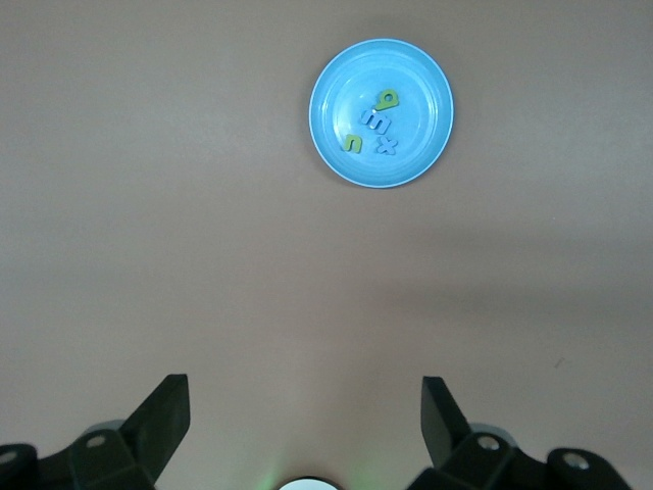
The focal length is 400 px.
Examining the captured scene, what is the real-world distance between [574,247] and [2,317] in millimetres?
930

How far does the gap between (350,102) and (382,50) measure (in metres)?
0.079

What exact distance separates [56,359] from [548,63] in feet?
2.953

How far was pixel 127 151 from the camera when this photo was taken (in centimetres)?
59.8

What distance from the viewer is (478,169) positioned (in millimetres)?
577

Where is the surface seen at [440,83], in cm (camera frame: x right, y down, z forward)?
(15.1, -22.7, 53.7)

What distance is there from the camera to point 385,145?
0.569m

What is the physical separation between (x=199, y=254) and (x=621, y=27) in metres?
0.682

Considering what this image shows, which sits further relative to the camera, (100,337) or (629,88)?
(100,337)

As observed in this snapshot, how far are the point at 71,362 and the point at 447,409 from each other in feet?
2.422

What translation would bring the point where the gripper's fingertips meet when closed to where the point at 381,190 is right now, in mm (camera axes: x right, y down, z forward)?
(87, -150, 425)

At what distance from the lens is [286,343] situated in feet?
2.108

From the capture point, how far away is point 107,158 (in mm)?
601

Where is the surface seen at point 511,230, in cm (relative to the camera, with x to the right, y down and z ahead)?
(27.3, -2.9, 59.1)

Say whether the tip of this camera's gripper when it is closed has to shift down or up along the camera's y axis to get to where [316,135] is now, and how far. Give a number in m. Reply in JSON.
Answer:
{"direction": "up", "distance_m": 0.224}

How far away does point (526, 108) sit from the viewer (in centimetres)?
55.8

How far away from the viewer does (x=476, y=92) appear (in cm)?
55.7

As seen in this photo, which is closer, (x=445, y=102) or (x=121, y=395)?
(x=445, y=102)

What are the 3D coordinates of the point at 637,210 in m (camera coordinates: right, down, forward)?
(0.453, -0.057, 0.578)

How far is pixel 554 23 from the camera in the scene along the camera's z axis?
1.759ft

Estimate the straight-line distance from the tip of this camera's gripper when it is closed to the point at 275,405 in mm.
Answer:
545

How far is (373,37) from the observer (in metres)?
0.552

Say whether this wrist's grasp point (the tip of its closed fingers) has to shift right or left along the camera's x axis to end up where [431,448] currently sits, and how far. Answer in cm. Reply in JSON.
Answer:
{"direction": "right", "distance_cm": 4.6}

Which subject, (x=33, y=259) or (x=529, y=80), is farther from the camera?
(x=33, y=259)

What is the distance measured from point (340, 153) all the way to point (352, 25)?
0.582 feet

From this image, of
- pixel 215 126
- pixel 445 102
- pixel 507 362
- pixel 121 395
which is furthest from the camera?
pixel 121 395

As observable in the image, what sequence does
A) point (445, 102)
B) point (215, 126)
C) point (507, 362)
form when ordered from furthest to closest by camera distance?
point (507, 362) → point (215, 126) → point (445, 102)
